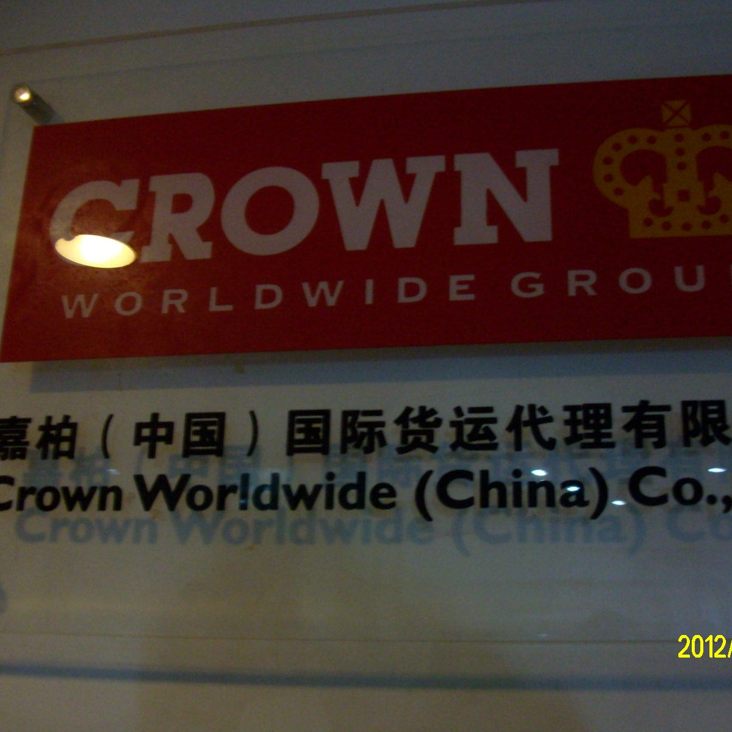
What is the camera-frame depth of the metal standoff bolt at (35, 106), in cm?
99.7
